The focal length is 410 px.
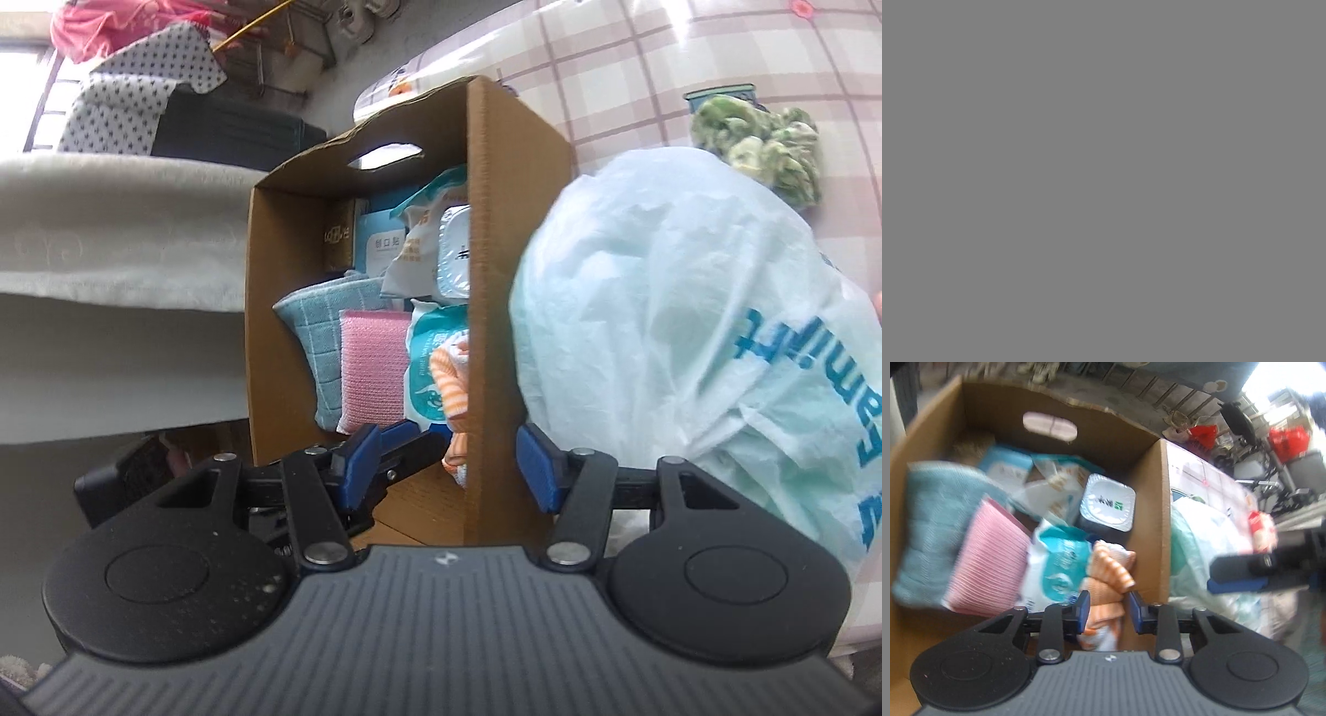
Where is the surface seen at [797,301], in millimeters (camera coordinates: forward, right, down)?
(113, 132, -15)

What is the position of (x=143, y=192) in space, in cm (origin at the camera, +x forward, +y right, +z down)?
(62.1, -60.8, -29.5)

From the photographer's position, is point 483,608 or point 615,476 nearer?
point 483,608

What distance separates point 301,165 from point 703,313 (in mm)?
353

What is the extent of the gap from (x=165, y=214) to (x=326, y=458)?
2.732ft

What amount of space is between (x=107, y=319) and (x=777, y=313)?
90.8 cm

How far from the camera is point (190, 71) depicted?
0.807 metres

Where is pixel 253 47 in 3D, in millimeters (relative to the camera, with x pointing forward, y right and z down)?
(1292, -832, -1260)

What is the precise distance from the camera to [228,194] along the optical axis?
30.00 inches

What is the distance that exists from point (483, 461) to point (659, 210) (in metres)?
0.139

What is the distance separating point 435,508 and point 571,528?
1.103 feet

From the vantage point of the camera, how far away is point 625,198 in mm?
156

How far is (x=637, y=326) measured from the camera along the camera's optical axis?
142mm

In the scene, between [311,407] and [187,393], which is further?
[187,393]

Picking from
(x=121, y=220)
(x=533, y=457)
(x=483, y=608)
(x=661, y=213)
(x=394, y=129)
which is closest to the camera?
(x=483, y=608)

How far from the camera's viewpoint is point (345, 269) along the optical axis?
1.399 ft

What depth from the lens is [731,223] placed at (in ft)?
0.415

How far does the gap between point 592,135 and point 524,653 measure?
30.0 centimetres

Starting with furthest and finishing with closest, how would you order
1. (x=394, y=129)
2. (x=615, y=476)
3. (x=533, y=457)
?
(x=394, y=129), (x=533, y=457), (x=615, y=476)

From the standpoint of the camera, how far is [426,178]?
0.358 metres

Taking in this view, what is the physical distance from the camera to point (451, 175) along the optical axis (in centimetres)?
31.6

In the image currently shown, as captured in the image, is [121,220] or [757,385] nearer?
[757,385]

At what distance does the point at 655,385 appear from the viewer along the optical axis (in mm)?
133
